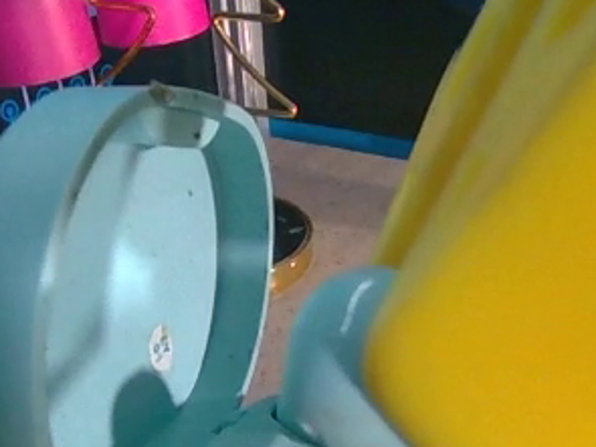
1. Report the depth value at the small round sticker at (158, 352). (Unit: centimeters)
It's about 9.2 centimeters away.
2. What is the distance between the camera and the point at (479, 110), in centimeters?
6.1 centimeters or so.
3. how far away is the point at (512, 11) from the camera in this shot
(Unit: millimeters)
64 millimeters from the camera.
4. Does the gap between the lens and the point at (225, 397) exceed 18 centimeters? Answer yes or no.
No.
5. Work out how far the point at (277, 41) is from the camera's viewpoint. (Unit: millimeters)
850 millimeters, roughly.
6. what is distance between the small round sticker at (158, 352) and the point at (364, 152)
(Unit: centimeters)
About 73.1 centimeters apart.
